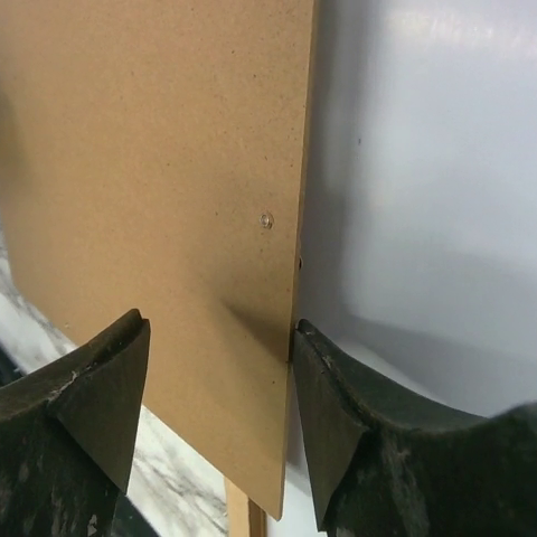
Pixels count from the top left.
> How far left or right should I steer the arm to line up with the brown back board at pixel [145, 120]?
3.0 cm to the left.
> Robot self-check: advance 5 cm in gripper direction; still short of the brown back board? (yes/no)
Yes.
